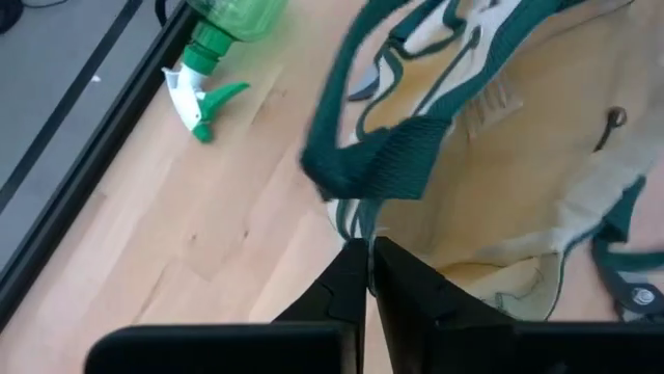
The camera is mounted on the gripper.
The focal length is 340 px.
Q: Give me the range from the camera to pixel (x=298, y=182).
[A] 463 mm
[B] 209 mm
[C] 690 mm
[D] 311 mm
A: D
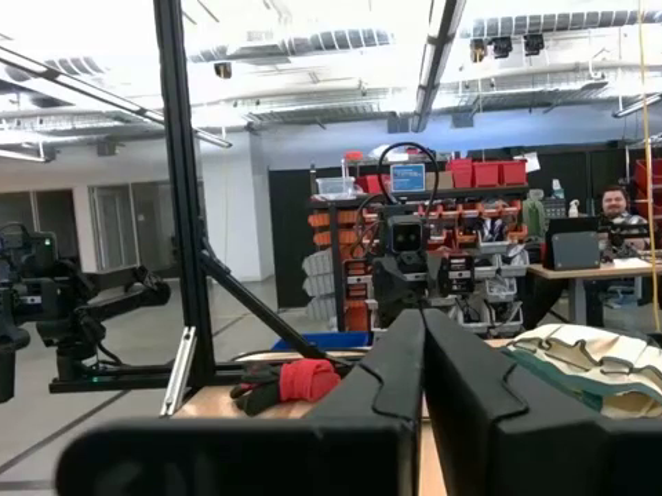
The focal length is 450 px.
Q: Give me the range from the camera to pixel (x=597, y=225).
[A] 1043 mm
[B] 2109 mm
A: B
